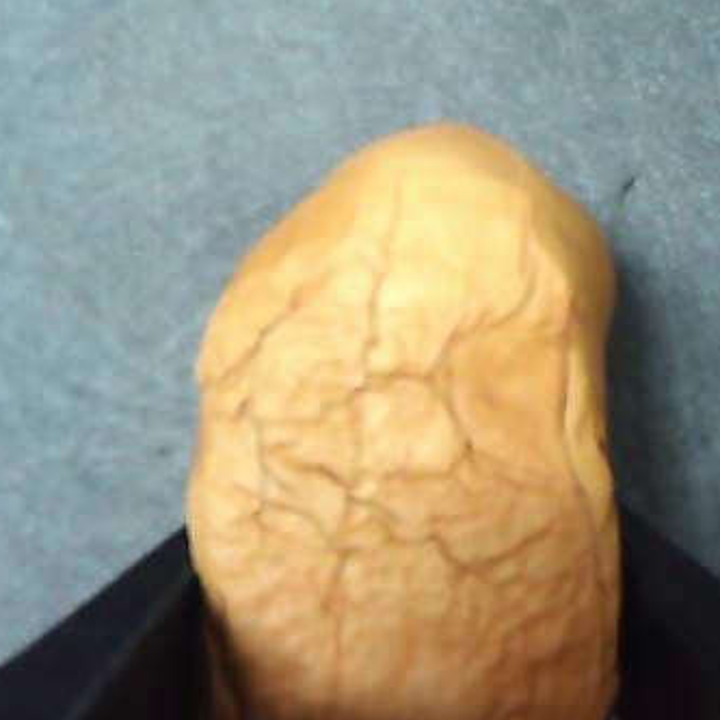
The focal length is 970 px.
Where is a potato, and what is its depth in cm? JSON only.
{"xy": [403, 478], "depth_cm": 9.2}
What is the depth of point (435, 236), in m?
0.100
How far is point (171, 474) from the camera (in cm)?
14.8
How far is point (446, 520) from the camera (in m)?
0.091
